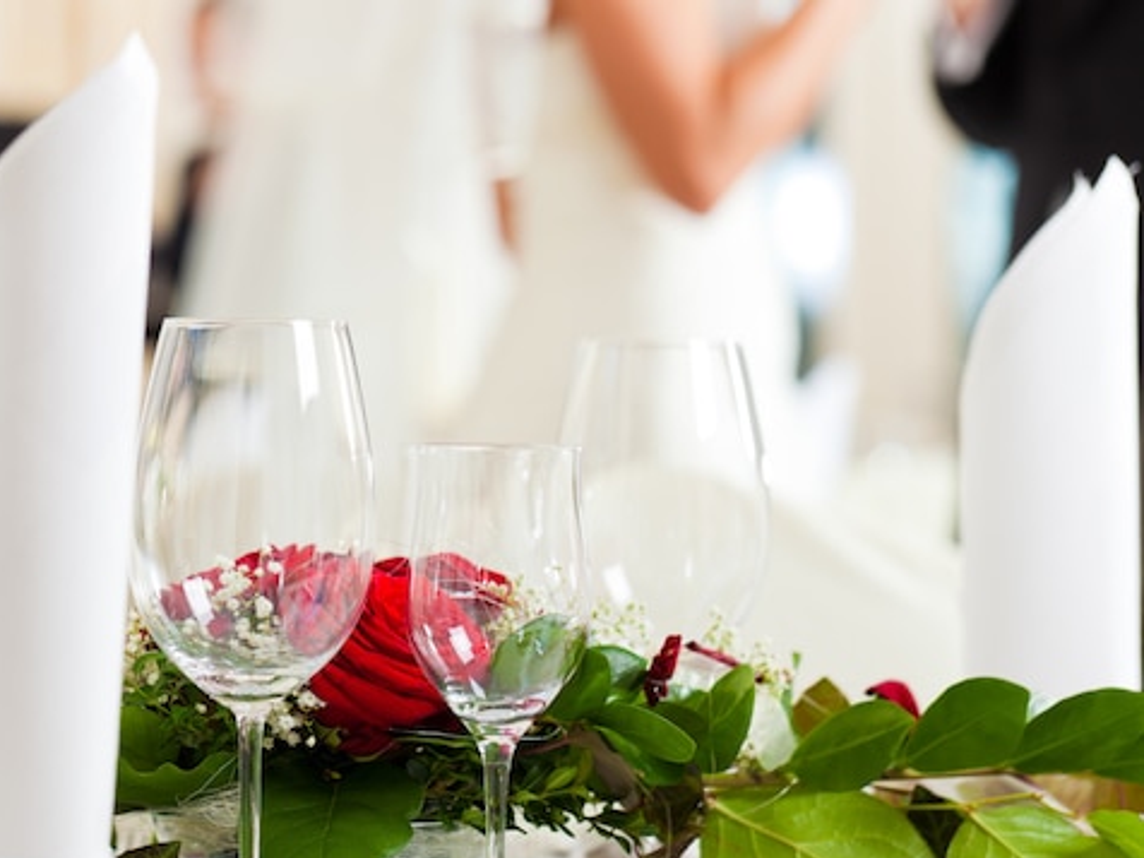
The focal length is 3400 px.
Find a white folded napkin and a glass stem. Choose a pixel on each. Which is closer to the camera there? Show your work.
White folded napkin: at (1056, 455), depth ~ 151.2 cm
Glass stem: at (251, 835), depth ~ 122.6 cm
Depths: 122.6 < 151.2
Closer: glass stem
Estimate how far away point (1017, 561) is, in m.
1.52
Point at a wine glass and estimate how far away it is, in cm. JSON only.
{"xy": [251, 544], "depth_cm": 119.2}
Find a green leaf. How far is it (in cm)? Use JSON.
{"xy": [815, 854], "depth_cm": 132.5}
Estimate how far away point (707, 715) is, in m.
1.32
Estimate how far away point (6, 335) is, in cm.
111.3
